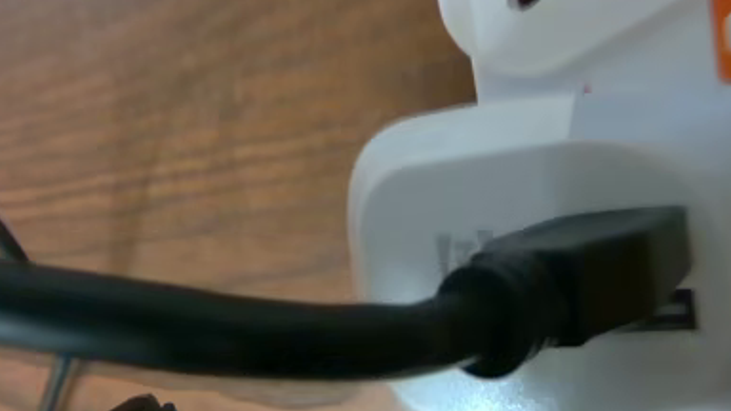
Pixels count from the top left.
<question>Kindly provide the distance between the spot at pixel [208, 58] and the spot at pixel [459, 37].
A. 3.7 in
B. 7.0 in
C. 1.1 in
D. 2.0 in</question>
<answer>A</answer>
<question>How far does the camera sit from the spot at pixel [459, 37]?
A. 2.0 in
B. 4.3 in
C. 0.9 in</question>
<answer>B</answer>
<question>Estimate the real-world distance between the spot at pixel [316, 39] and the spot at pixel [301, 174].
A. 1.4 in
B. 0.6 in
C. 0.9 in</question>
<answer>A</answer>
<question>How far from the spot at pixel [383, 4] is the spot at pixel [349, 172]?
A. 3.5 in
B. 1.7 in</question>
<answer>B</answer>
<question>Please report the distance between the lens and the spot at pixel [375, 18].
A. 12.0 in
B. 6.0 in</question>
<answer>B</answer>
